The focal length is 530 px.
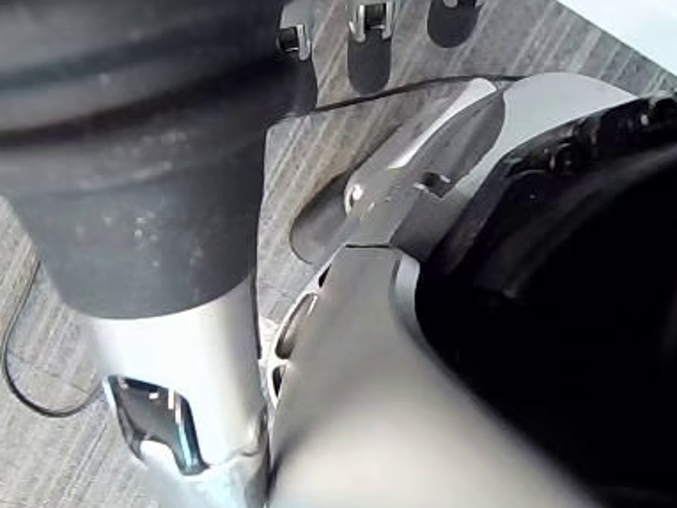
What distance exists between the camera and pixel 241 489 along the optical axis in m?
0.078

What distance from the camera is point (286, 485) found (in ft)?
0.278

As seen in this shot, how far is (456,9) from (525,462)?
0.160 meters

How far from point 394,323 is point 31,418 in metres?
0.655

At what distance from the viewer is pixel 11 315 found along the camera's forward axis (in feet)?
1.917

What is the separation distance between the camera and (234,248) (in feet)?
0.200

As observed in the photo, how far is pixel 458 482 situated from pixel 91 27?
0.209ft

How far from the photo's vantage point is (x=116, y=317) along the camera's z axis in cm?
5.9

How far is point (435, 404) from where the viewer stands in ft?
0.257

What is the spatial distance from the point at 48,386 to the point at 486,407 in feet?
2.134

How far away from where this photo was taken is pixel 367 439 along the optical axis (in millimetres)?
80

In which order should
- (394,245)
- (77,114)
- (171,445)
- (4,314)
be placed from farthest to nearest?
1. (4,314)
2. (394,245)
3. (171,445)
4. (77,114)

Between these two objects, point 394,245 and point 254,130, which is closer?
point 254,130

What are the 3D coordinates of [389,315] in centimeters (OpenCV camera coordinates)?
(0.9, 1.2, 10.3)

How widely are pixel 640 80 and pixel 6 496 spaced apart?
878mm

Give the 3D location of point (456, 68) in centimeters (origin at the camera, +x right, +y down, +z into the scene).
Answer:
(12.2, -19.8, 61.3)

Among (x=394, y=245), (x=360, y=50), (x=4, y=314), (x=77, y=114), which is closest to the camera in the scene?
(x=77, y=114)

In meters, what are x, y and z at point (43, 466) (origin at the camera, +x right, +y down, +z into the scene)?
(-0.361, 0.262, 0.605)

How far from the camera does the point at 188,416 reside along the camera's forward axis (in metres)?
0.067

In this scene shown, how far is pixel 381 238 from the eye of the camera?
0.155m

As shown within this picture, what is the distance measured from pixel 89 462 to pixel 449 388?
66.5 centimetres

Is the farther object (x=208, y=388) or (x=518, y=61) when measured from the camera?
(x=518, y=61)

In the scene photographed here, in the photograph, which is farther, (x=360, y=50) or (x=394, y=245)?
(x=360, y=50)
